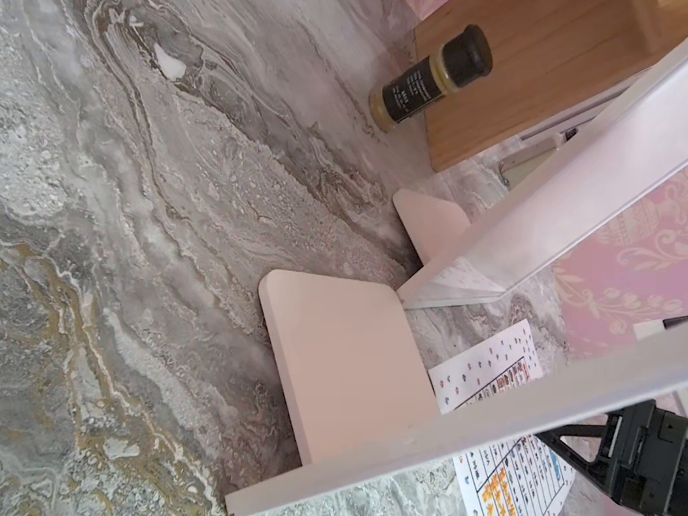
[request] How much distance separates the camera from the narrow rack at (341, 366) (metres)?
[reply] The narrow rack at (341, 366) has a depth from the camera of 0.280 m.
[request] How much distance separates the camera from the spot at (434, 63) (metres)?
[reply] The spot at (434, 63) has a depth from the camera of 0.409 m.
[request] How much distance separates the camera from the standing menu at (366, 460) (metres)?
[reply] The standing menu at (366, 460) has a depth from the camera of 0.149 m.
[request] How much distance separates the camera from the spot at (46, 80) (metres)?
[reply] The spot at (46, 80) has a depth from the camera of 0.200 m.
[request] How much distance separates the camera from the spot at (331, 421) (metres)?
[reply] The spot at (331, 421) has a depth from the camera of 0.246 m.
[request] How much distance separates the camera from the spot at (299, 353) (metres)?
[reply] The spot at (299, 353) has a depth from the camera of 0.255 m.
